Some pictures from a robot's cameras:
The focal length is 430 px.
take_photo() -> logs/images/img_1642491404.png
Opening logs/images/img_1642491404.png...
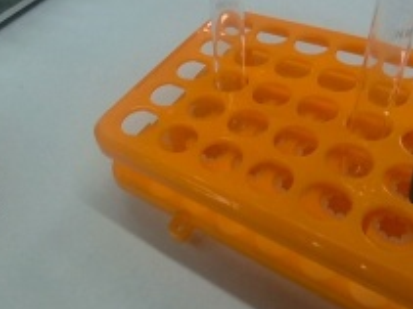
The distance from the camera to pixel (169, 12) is three hundred fifty-six millimetres.
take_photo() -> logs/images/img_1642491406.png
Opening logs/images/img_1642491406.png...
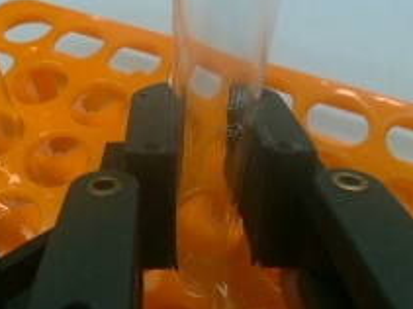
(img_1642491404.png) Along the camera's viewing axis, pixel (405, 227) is one hundred fifty-two millimetres out.
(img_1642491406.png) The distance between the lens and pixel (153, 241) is seventy-seven millimetres.
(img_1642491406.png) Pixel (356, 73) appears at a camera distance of two hundred eight millimetres.
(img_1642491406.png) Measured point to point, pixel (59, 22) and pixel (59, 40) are nine millimetres apart.
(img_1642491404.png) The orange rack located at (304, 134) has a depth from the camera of one hundred eighty-four millimetres.
